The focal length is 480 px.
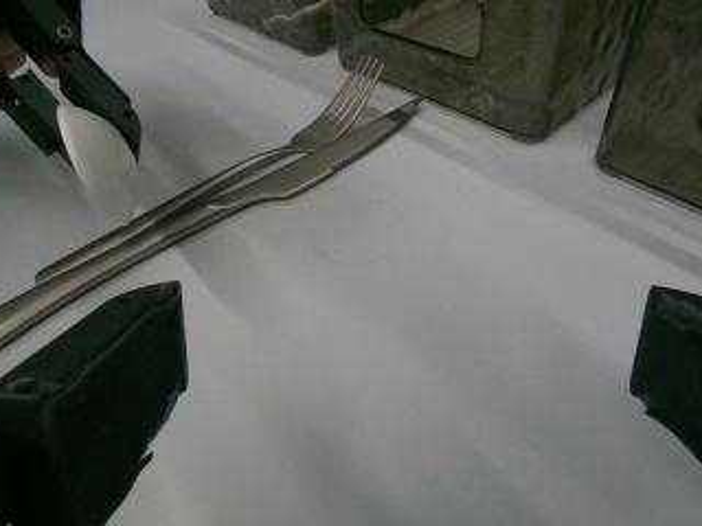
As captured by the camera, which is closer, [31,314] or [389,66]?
[31,314]

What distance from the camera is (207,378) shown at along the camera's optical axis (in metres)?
0.163

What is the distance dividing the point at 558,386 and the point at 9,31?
0.245 m

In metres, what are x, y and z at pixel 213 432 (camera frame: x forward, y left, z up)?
(0.150, 0.043, -0.053)

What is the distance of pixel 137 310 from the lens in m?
0.068

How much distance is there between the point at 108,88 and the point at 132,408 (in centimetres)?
16.7

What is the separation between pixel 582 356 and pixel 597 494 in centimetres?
4.2

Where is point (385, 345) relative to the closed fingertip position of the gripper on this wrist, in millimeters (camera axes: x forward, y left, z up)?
(50, -1, -22)

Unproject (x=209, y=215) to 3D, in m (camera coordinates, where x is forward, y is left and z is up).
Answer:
(0.216, 0.064, 0.021)

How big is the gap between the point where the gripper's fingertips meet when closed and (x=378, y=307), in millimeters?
62

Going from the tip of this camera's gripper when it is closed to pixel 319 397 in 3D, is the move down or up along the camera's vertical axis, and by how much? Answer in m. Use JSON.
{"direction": "down", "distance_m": 0.037}

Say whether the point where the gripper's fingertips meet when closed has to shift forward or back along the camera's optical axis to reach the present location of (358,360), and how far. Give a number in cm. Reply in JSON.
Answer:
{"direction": "forward", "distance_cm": 4.8}

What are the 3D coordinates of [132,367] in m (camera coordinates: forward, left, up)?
(0.063, 0.029, -0.014)

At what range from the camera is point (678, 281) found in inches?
6.39

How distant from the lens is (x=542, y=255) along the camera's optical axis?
0.587 feet

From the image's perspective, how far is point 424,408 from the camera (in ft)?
0.476

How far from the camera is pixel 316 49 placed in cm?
32.3

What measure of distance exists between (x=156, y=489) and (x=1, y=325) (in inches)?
3.95

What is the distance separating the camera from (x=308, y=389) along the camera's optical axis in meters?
0.156

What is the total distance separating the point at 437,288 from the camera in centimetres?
17.6

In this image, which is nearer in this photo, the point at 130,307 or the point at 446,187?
the point at 130,307

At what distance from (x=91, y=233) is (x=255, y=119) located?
108 millimetres

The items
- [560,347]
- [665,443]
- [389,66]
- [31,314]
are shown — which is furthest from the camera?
[389,66]

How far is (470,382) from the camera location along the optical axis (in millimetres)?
149

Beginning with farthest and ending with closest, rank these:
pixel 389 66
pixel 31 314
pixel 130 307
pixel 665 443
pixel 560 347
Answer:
pixel 389 66 > pixel 31 314 > pixel 560 347 > pixel 665 443 > pixel 130 307

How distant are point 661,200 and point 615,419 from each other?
0.102 m
